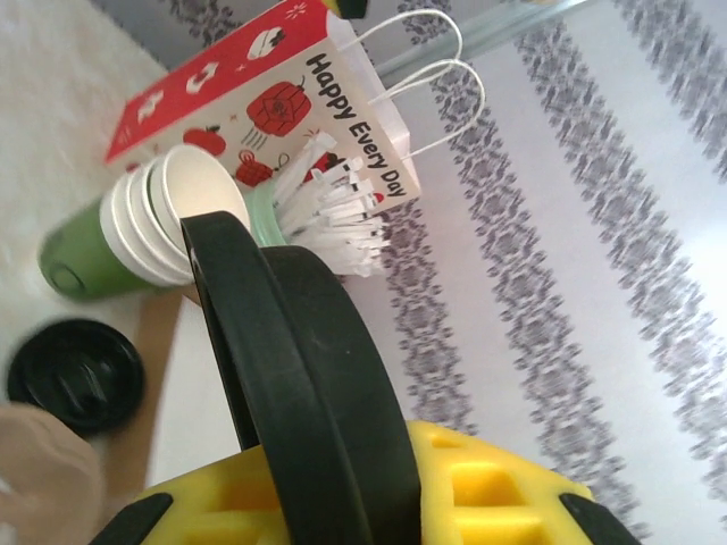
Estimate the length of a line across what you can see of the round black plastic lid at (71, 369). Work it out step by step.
Actual span ≈ 8.7 cm
Endpoints: (24, 345), (139, 403)
Span in pixels = √((139 − 24)² + (403 − 345)²) = 129 px
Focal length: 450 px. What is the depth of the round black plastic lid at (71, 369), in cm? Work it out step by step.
Depth = focal length × actual span / span in pixels = 450 × 8.7 / 129 = 30.3 cm
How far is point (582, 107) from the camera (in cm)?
58.3
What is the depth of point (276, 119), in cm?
41.4
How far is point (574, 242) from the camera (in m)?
0.533
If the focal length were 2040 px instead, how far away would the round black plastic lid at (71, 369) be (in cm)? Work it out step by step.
Depth = focal length × actual span / span in pixels = 2040 × 8.7 / 129 = 137.6 cm
